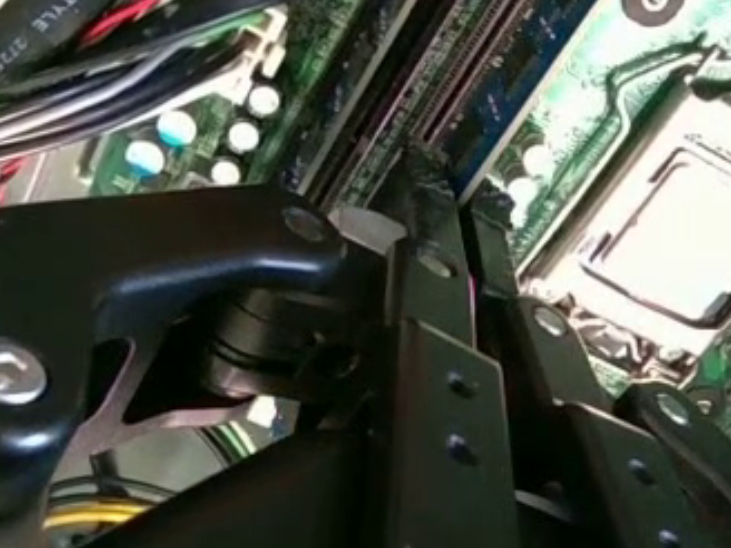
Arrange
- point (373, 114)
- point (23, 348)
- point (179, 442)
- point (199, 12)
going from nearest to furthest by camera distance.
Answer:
point (23, 348), point (199, 12), point (373, 114), point (179, 442)

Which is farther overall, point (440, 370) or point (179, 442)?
point (179, 442)

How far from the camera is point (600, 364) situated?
0.209 meters

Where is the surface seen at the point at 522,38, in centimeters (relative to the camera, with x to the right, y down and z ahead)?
(2.9, -4.4, 16.5)

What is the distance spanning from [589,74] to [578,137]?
13 millimetres

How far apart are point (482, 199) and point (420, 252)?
0.143 ft

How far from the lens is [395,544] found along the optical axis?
70 mm

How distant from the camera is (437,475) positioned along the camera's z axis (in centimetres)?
8.0

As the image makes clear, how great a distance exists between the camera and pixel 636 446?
9.9cm

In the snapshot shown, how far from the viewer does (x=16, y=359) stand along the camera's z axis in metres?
0.073

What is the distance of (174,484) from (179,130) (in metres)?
0.117

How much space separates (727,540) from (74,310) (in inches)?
3.09

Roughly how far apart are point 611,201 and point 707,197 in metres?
0.020

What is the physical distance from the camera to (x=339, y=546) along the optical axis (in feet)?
0.250

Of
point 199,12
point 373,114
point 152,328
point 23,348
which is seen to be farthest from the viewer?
point 373,114

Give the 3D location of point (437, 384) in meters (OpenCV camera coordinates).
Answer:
(0.008, 0.012, 0.094)

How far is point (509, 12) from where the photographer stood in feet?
0.537

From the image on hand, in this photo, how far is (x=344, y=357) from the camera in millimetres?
115

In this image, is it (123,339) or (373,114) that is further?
(373,114)

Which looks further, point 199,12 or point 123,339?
point 199,12

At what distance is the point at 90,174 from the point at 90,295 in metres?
0.119

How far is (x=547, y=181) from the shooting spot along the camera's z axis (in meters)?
0.187

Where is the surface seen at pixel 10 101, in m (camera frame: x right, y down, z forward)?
(-0.047, -0.023, 0.117)
